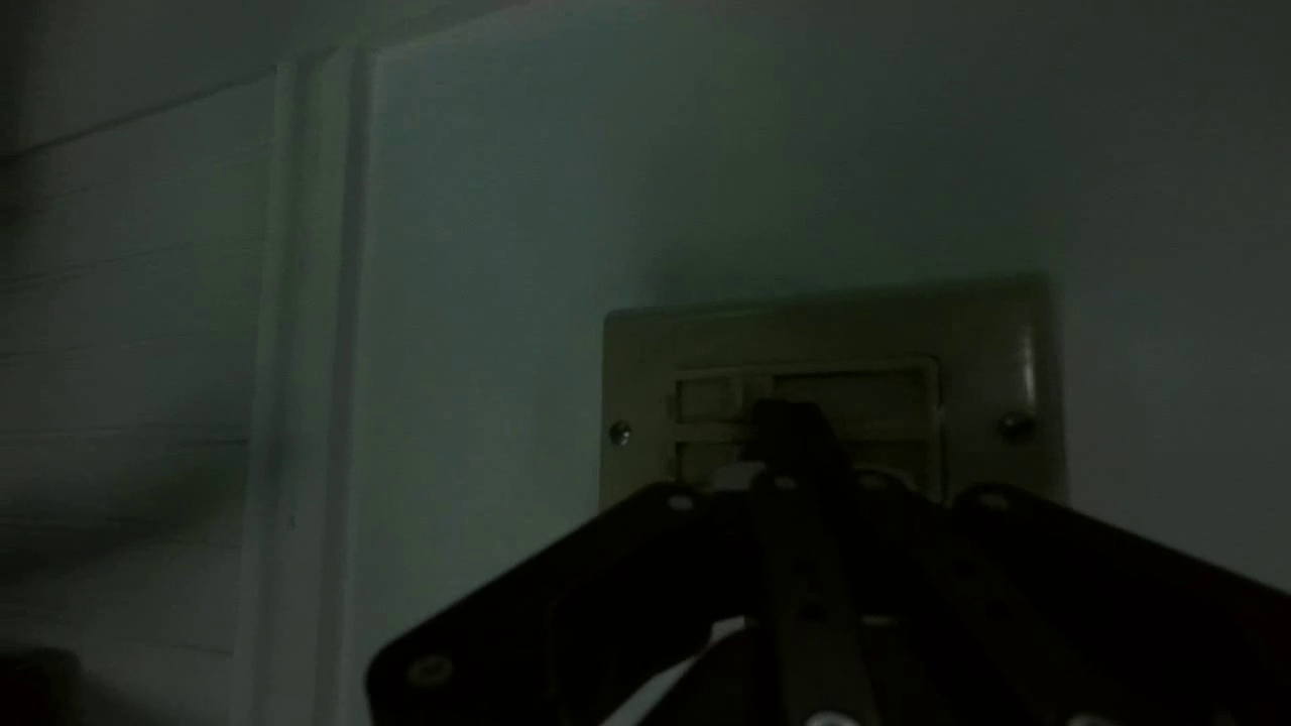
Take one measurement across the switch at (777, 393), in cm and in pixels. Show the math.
Physical size ≈ 11.0 cm
Edges: (602, 397), (1061, 387)
Size in the image = √((1061 - 602)² + (397 - 387)²) = 459 px
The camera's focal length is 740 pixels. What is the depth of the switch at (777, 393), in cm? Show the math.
Distance from the camera = focal length × physical size / size in the image = 740 × 11.0 / 459 = 17.7 cm
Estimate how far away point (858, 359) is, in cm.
17.5
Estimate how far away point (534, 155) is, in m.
0.277
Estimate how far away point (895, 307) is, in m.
0.174
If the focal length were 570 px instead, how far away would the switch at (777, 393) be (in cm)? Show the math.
Distance from the camera = focal length × physical size / size in the image = 570 × 11.0 / 459 = 13.7 cm
